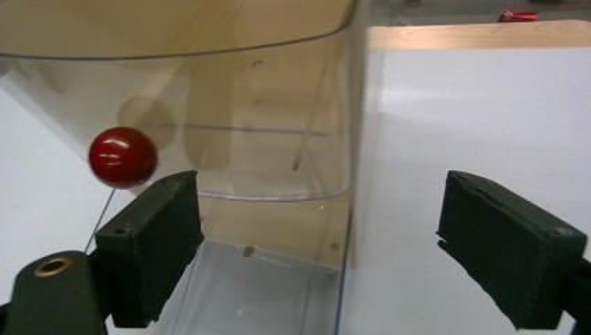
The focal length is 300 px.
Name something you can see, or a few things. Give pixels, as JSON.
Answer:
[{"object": "red knob", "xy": [123, 158]}, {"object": "curved clear panel", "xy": [209, 105]}]

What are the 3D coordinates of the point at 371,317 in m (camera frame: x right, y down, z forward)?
(0.045, 0.087, 0.176)

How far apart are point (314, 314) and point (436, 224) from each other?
3.92 inches

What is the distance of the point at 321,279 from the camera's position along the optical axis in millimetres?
193

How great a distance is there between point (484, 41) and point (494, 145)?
0.186 meters

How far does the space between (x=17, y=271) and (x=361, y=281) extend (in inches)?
10.51

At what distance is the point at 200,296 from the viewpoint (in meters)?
0.201

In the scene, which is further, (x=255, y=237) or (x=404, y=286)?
(x=255, y=237)

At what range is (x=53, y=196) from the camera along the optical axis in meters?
0.284

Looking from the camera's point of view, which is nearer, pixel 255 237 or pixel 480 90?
pixel 255 237

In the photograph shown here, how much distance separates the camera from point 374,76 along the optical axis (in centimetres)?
30.5

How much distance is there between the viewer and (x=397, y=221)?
8.18 inches

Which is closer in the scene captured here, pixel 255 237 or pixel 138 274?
pixel 138 274

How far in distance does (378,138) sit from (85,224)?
0.258 metres

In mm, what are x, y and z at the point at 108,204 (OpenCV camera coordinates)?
(-164, 33, 265)

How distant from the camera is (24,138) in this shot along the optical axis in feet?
1.147

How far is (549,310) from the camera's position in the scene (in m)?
0.064

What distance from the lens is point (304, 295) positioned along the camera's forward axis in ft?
0.622
